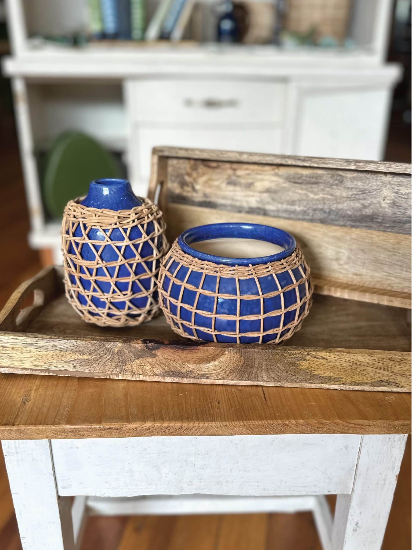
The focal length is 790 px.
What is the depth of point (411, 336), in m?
1.076
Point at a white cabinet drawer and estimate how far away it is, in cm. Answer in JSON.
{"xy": [205, 100], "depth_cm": 217.8}
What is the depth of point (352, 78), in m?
2.174
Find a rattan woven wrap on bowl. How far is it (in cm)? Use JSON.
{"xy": [209, 322], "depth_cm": 97.6}
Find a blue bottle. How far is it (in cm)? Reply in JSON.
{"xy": [112, 261], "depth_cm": 101.6}
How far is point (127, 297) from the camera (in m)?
1.037
